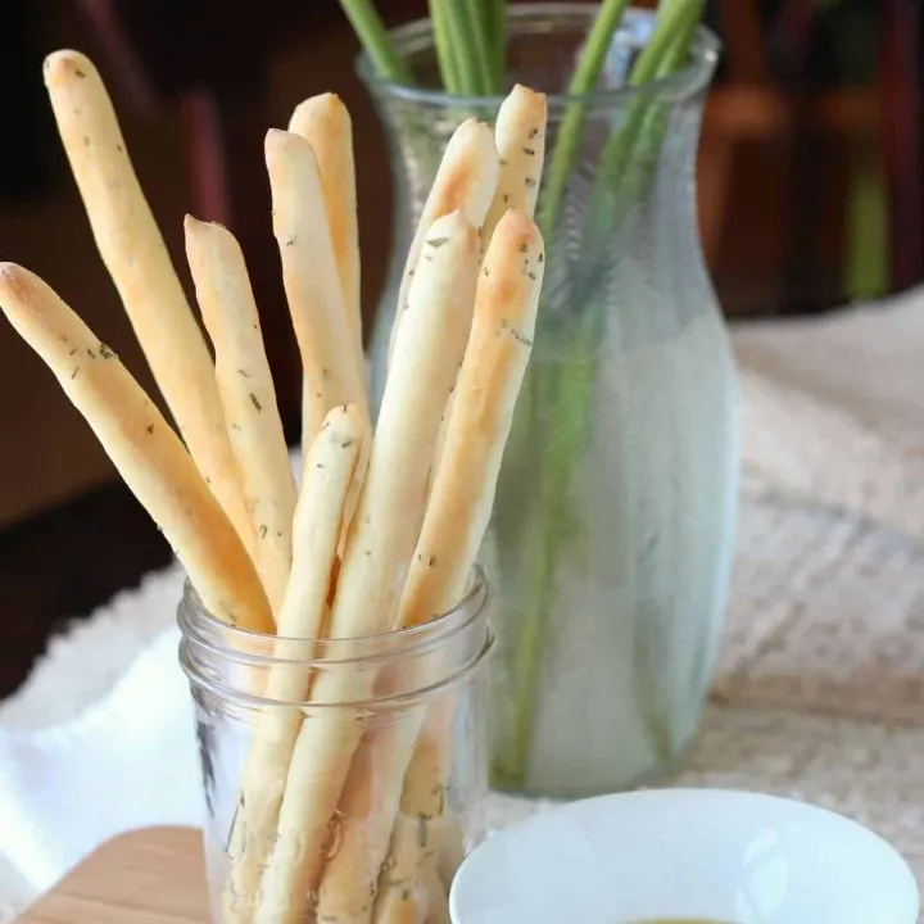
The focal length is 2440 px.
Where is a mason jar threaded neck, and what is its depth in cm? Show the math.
Pixel: (336, 656)
Opposite edges: (180, 661), (490, 648)
Size in pixels = √((490 - 180)² + (661 - 648)²) = 310 px
Actual size ≈ 7.1 cm
Depth = focal length × actual size / size in pixels = 2440 × 7.1 / 310 = 55.9 cm
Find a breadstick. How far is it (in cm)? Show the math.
Pixel: (141, 271)
Opposite edges: (57, 51), (249, 548)
Size in pixels = √((249 - 57)² + (548 - 51)²) = 533 px
Actual size ≈ 12.4 cm
Depth = focal length × actual size / size in pixels = 2440 × 12.4 / 533 = 56.8 cm
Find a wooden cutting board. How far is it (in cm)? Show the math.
Pixel: (132, 883)
Opposite edges: (19, 919), (203, 864)
Size in pixels = √((203 - 19)² + (919 - 864)²) = 192 px
Actual size ≈ 5.0 cm
Depth = focal length × actual size / size in pixels = 2440 × 5.0 / 192 = 63.5 cm
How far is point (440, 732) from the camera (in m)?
0.570
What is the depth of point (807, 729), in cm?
72.5
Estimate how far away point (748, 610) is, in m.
0.815
